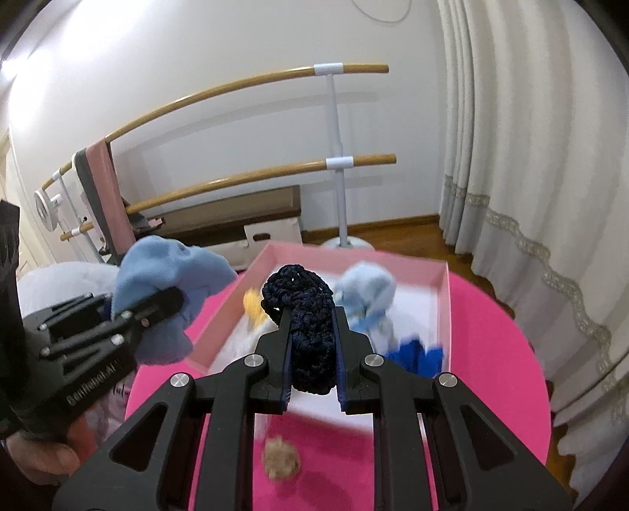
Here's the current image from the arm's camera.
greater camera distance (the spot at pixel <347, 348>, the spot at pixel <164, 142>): the spot at pixel <164, 142>
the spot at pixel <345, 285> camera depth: 27 cm
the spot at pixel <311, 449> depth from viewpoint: 19 cm
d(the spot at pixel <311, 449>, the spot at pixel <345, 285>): 18 cm
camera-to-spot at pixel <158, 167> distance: 129 cm
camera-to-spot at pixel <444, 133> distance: 130 cm
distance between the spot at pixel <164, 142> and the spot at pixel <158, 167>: 18 cm
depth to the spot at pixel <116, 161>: 119 cm
